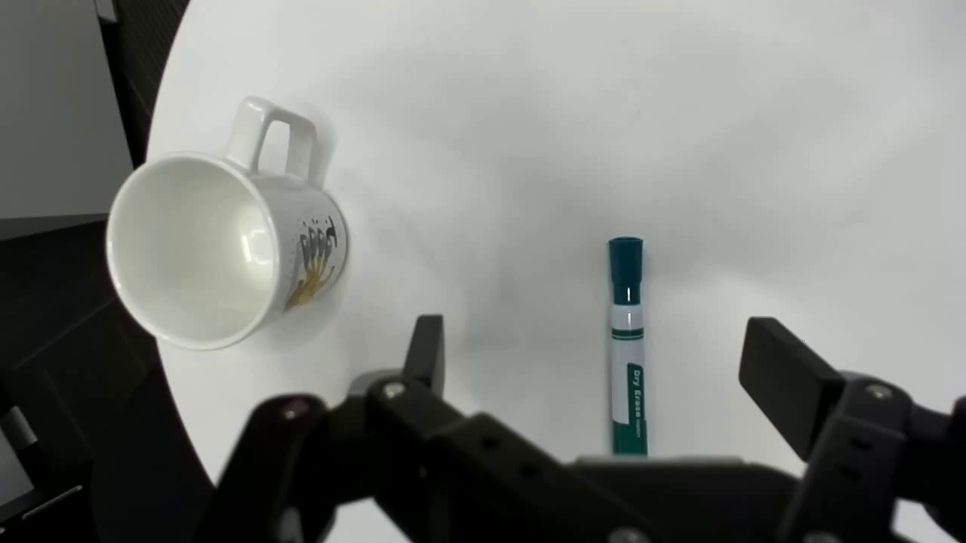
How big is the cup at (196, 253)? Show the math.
Actual size ≈ 12.7 cm
Edges: (122, 302), (320, 174)
Size in pixels = √((320 - 122)² + (302 - 174)²) = 236 px
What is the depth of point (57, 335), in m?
1.303
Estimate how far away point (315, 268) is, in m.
0.296
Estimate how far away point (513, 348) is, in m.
0.325
